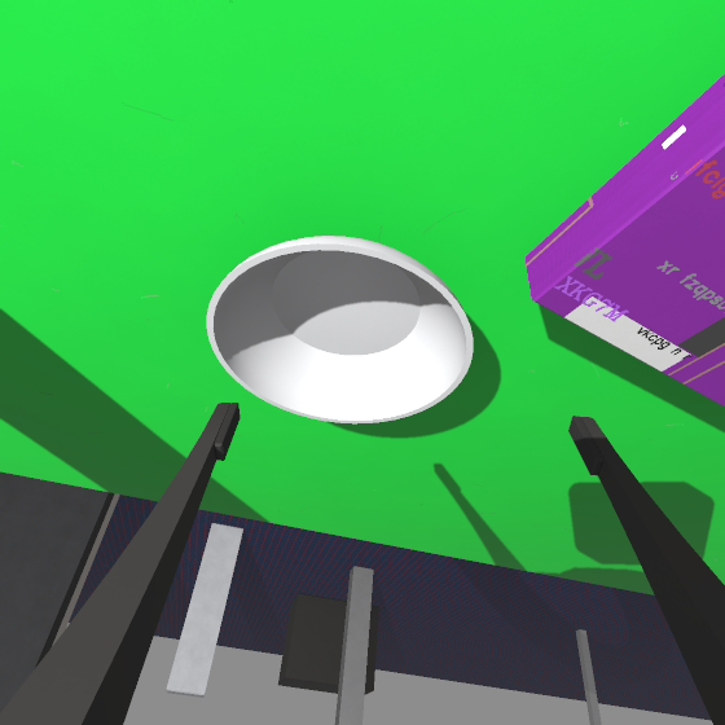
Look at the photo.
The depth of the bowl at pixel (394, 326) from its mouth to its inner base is 23 millimeters.
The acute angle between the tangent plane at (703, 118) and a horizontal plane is 90°.
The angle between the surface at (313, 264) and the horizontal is 0°.
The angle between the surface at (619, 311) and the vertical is 90°.
